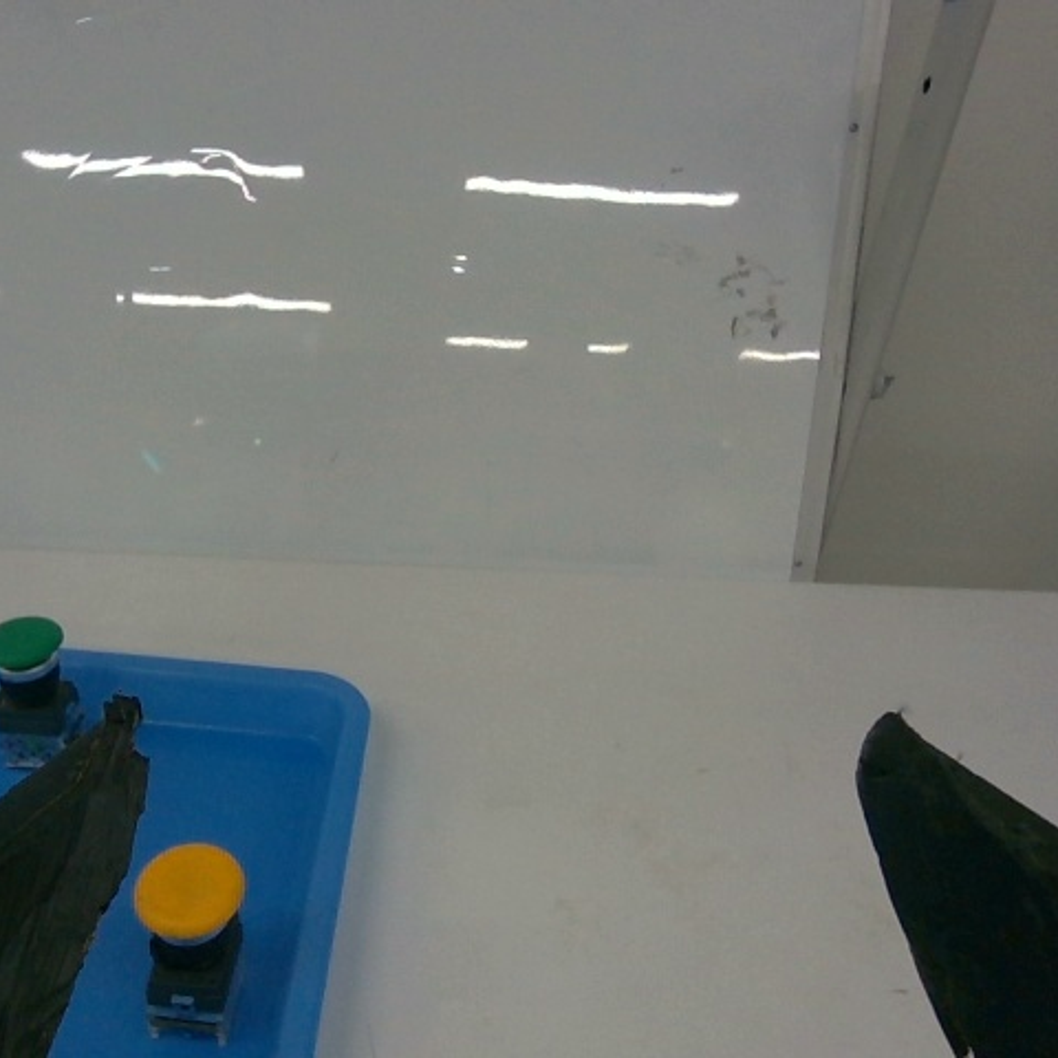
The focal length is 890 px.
If someone behind the camera can't find the yellow button at (188, 898), should I say check to the left or right of the green button at (16, 644)?
right
Seen from the camera, in which direction would pushing the yellow button at (188, 898) sideways first bring it nearer to the green button at (16, 644): right or left?
left
Discarding the one that sits higher in the picture, which of the yellow button at (188, 898) or the green button at (16, 644) is kept?
the yellow button
